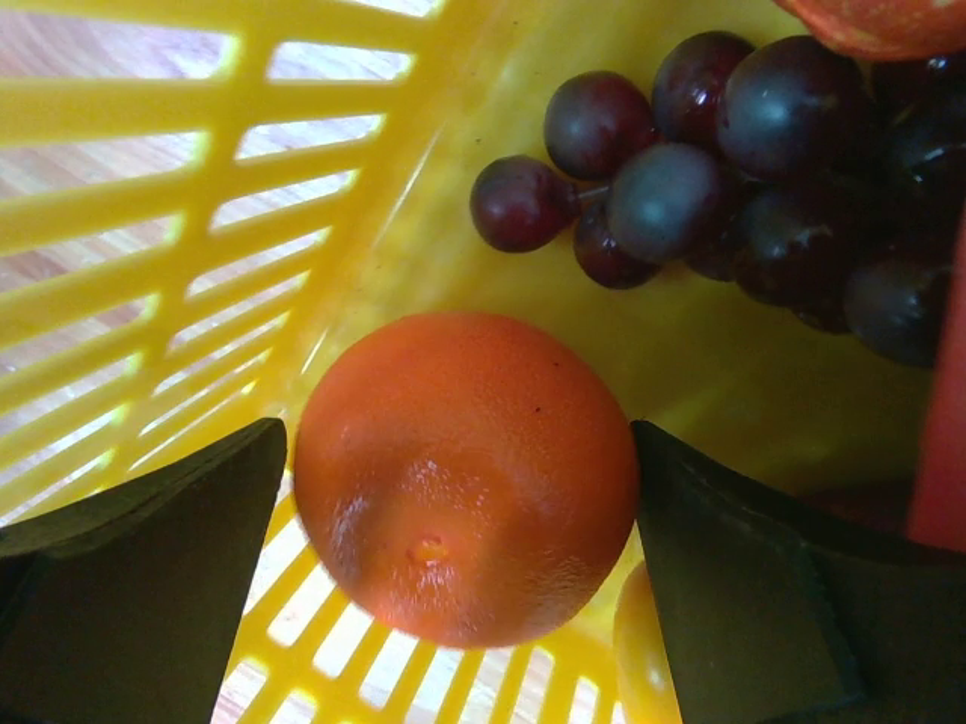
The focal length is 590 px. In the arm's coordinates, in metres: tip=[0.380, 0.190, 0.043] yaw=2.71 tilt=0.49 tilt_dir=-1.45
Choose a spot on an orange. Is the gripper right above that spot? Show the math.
Orange: pixel (468, 460)
Going straight down, the gripper lands at: (453, 435)
Offset right in the picture ≈ 0.014 m
Offset up in the picture ≈ 0.019 m (as if seen from straight overhead; perspective puts the point's pixel below the landing spot)
Picture right, in the arm's axes = (cos(yaw), sin(yaw)) = (cos(2.71), sin(2.71)) = (-0.908, 0.418)
Picture up, in the arm's axes = (-sin(yaw), cos(yaw)) = (-0.418, -0.908)
Move = offset right × picture right + offset up × picture up = 0.014 × (-0.908, 0.418) + 0.019 × (-0.418, -0.908) = (-0.021, -0.011) m
Target = tip + move = (0.380, 0.190) + (-0.021, -0.011) = (0.359, 0.179) m
Length of the move = √((-0.021)² + (-0.011)²) = 0.024 m
Lined up (within 0.02 m)? 0.024 ≥ 0.02, so no
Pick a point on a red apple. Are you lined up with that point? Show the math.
Red apple: pixel (864, 29)
Going straight down, the gripper lands at: (453, 435)
Offset right in the picture ≈ 0.062 m
Offset up in the picture ≈ 0.088 m
Picture right, in the arm's axes = (cos(yaw), sin(yaw)) = (cos(2.71), sin(2.71)) = (-0.908, 0.418)
Picture up, in the arm's axes = (-sin(yaw), cos(yaw)) = (-0.418, -0.908)
Move = offset right × picture right + offset up × picture up = 0.062 × (-0.908, 0.418) + 0.088 × (-0.418, -0.908) = (-0.093, -0.054) m
Target = tip + move = (0.380, 0.190) + (-0.093, -0.054) = (0.287, 0.136) m
Length of the move = √((-0.093)² + (-0.054)²) = 0.108 m
Lined up (within 0.02 m)? 0.108 ≥ 0.02, so no
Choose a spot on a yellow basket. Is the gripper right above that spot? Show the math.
Yellow basket: pixel (350, 248)
Going straight down, the gripper lands at: (453, 435)
Offset right in the picture ≈ -0.031 m
Offset up in the picture ≈ 0.043 m
Picture right, in the arm's axes = (cos(yaw), sin(yaw)) = (cos(2.71), sin(2.71)) = (-0.908, 0.418)
Picture up, in the arm's axes = (-sin(yaw), cos(yaw)) = (-0.418, -0.908)
Move = offset right × picture right + offset up × picture up = -0.031 × (-0.908, 0.418) + 0.043 × (-0.418, -0.908) = (0.010, -0.052) m
Target = tip + move = (0.380, 0.190) + (0.010, -0.052) = (0.390, 0.138) m
Length of the move = √(0.010² + (-0.052)²) = 0.053 m
Lined up (within 0.02 m)? 0.053 ≥ 0.02, so no
